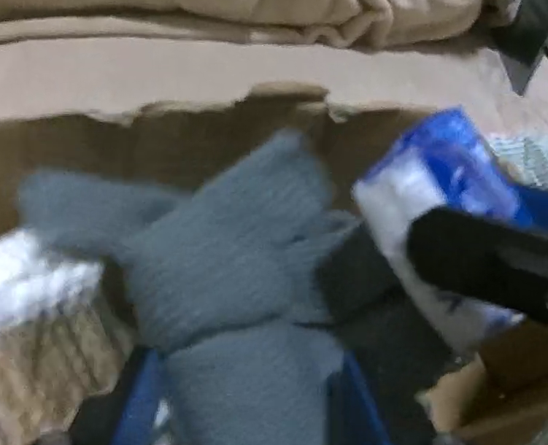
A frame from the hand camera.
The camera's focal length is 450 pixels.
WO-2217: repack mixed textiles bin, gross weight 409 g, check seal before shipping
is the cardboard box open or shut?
Open
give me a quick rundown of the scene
Blurry close-up looking into a cardboard box with a ragged top edge. There's a bunched grey fabric item in the middle, a blue and white packet on the right and something tan with a shiny clear-looking wrap on the left. Beige fabric lies behind the box, and dark gripper parts show at the edges.
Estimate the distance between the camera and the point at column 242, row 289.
approx. 11.8 centimetres
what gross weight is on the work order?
409 g
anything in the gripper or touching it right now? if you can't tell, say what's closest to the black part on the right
Can't tell for sure; a blue and white packet is right by it
